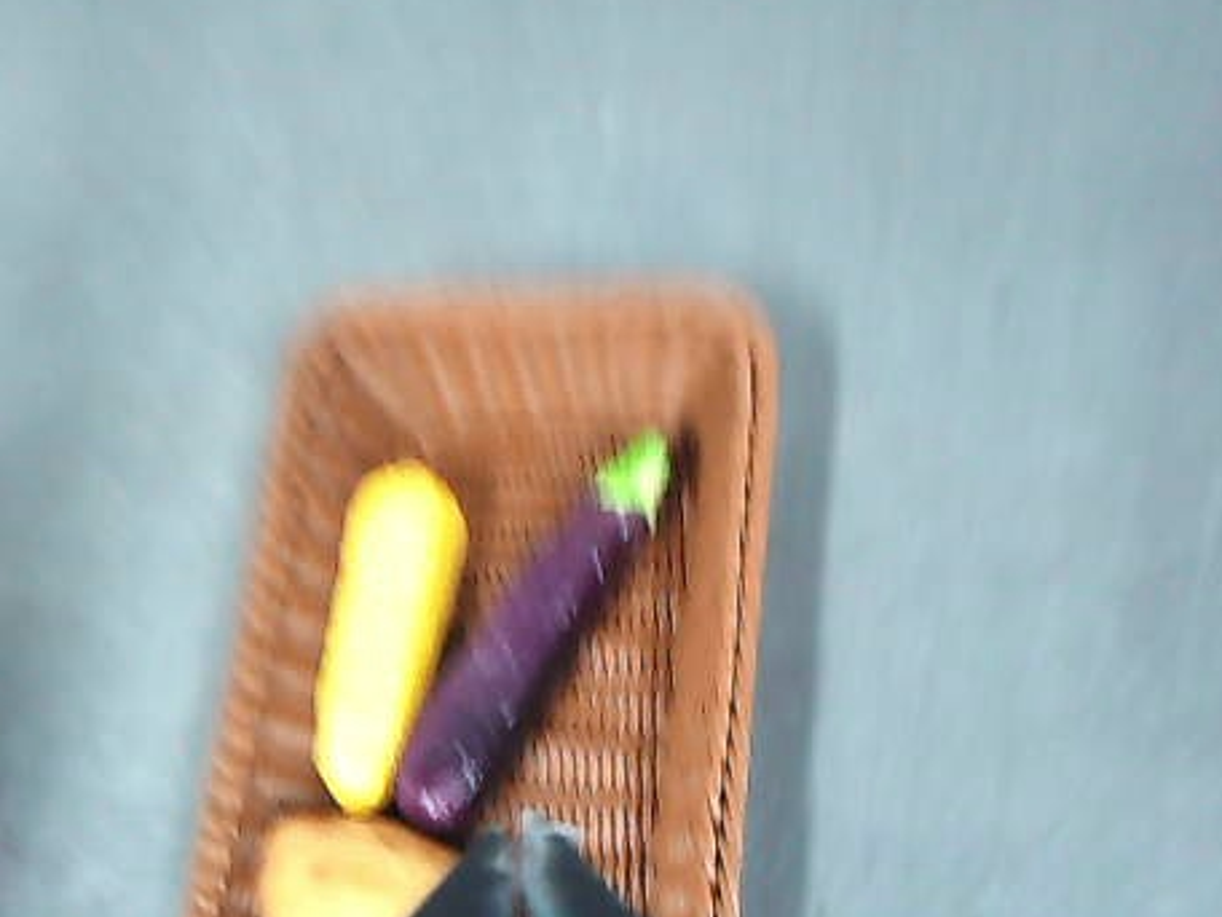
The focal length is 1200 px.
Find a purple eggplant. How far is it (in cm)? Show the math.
Location: (526, 642)
Opposite edges: (493, 601), (573, 650)
Span in pixels = sqrt((573 - 493)^2 + (650 - 601)^2) = 94 px
Actual span: about 3.5 cm
Depth = focal length * actual span / span in pixels = 1200 * 3.5 / 94 = 44.7 cm
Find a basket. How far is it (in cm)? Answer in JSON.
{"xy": [749, 575], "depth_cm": 42.3}
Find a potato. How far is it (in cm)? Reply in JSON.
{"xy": [338, 894], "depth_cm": 41.3}
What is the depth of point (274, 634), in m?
0.462
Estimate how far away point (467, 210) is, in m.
0.568
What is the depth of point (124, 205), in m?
0.613
